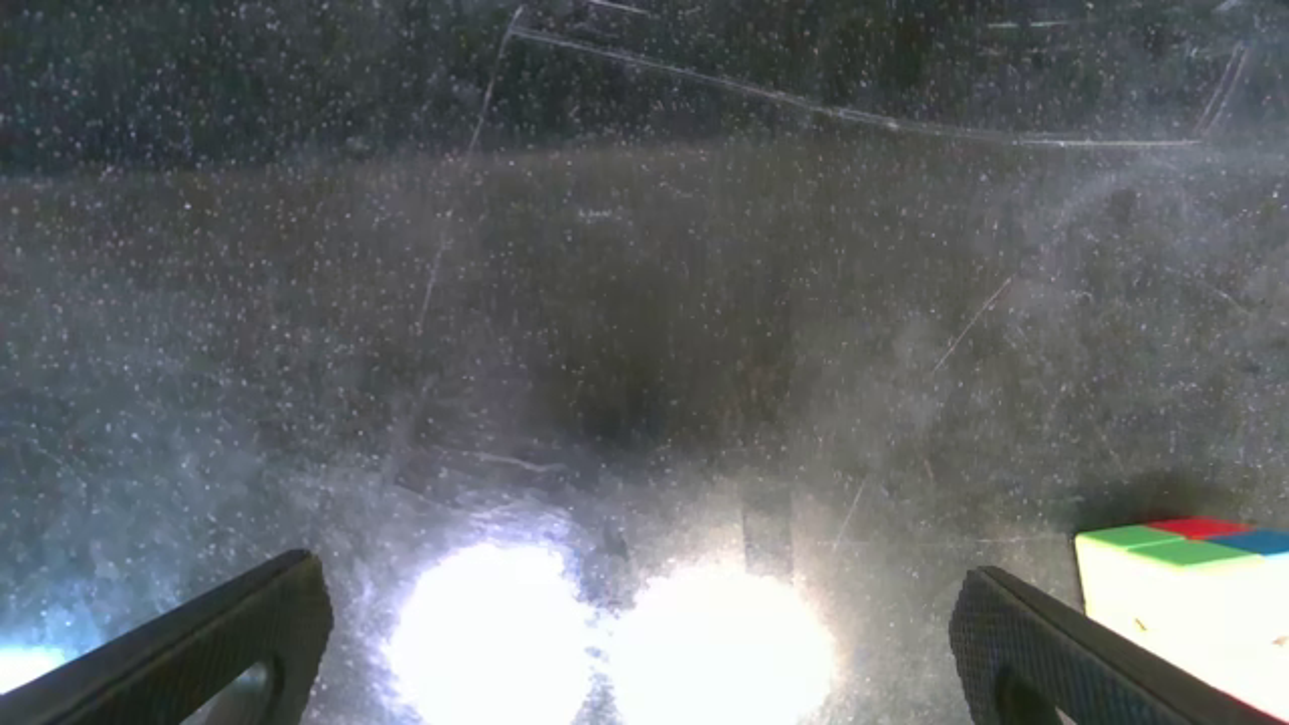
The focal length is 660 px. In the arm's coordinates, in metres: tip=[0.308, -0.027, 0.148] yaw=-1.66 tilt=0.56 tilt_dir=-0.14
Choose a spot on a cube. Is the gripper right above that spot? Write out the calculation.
Cube: pixel (1187, 587)
Where the gripper would land: (630, 478)
Error right in the image: about 0.175 m
Error up in the image: about -0.027 m
Image right, in the arm's axes = (cos(yaw), sin(yaw)) = (cos(-1.66), sin(-1.66)) = (-0.089, -0.996)
Image up, in the arm's axes = (-sin(yaw), cos(yaw)) = (0.996, -0.089)
Move = error right * image right + error up * image up = 0.175 * (-0.089, -0.996) + (-0.027) * (0.996, -0.089) = (-0.042, -0.172) m
Goal = tip + move = (0.308, -0.027) + (-0.042, -0.172) = (0.266, -0.199) m
Length of the move = sqrt((-0.042)^2 + (-0.172)^2) = 0.177 m
Lined up (within 0.02 m)? 0.177 >= 0.02, so no
